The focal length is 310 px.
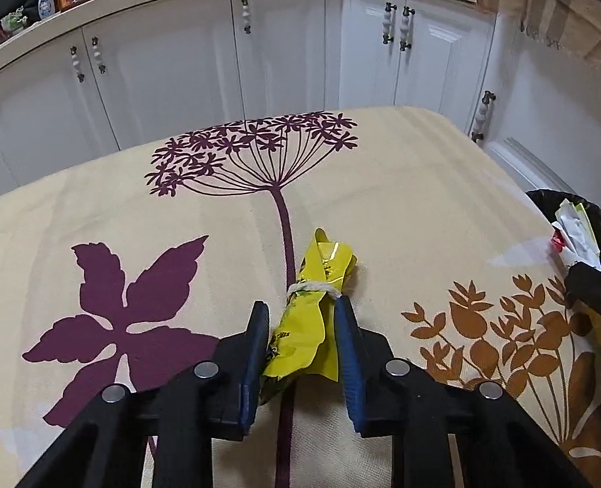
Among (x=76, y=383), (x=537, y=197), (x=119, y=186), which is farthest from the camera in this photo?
(x=537, y=197)

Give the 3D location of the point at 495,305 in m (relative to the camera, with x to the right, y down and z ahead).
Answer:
(0.098, 0.032, 0.133)

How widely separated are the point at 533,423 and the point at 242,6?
0.98 metres

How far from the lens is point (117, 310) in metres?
0.14

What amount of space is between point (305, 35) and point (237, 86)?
0.894 feet

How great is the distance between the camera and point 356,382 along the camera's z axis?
7.8cm

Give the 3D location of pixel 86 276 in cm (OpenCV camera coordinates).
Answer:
(-12.5, 2.0, 15.1)

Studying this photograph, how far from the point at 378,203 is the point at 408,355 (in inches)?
3.64

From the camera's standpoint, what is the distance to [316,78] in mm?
951

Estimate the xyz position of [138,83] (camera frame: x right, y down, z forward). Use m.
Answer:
(-0.476, -0.465, 0.733)

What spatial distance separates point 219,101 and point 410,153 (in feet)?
2.78

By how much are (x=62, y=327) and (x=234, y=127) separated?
0.20 metres

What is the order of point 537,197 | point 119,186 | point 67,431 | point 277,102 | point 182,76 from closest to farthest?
point 67,431 < point 119,186 < point 537,197 < point 182,76 < point 277,102

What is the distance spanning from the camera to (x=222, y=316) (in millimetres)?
138

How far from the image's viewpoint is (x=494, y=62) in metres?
0.41

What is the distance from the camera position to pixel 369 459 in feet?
0.31

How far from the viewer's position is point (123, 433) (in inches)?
2.16

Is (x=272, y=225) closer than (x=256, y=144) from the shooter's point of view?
Yes

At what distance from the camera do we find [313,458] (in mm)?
97

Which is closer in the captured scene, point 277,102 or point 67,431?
point 67,431

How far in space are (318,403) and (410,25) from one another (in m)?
0.77

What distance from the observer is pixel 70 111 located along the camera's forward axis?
26.84 inches

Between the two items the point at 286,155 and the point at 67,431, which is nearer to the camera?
the point at 67,431
